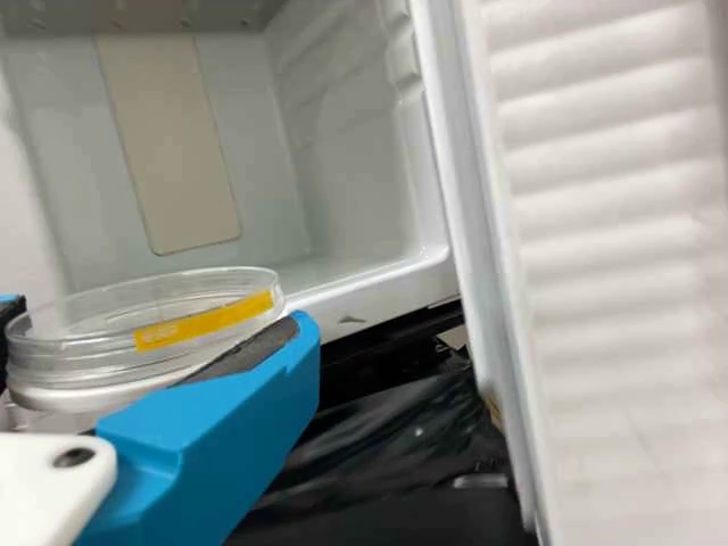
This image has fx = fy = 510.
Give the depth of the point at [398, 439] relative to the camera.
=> 32.8 cm
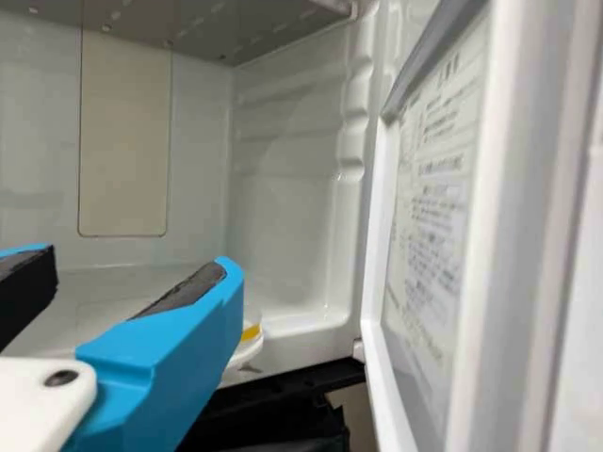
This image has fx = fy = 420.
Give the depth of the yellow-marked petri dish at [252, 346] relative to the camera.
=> 29.6 cm
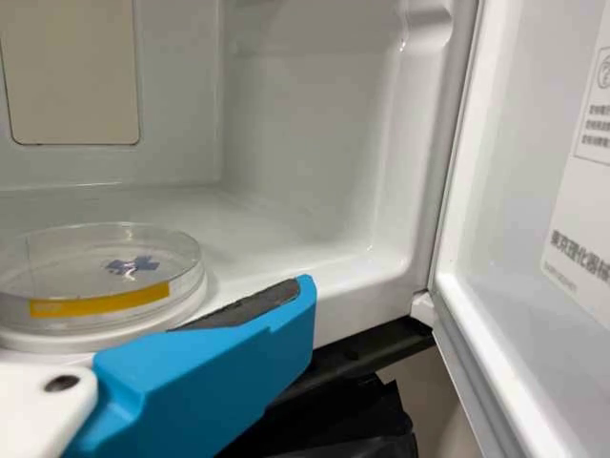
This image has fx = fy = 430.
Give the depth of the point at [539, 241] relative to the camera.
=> 14.9 cm
